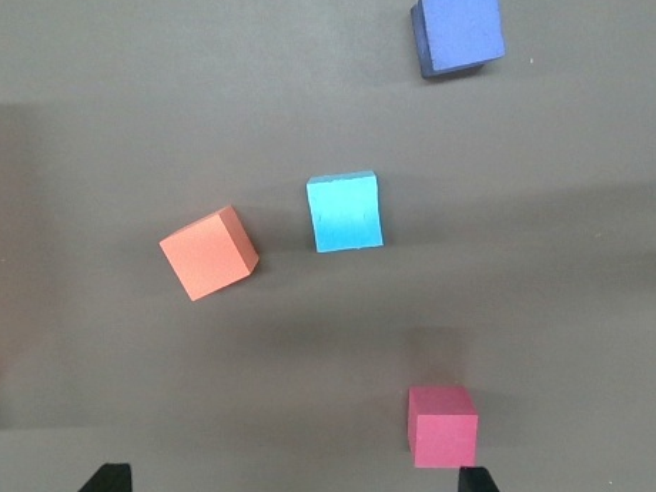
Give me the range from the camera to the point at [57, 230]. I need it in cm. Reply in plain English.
Maybe 54.4 centimeters.
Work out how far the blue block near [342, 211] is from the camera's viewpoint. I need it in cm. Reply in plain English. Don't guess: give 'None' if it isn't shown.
47.6 centimeters from the camera.
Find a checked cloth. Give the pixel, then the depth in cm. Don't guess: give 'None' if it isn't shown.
None
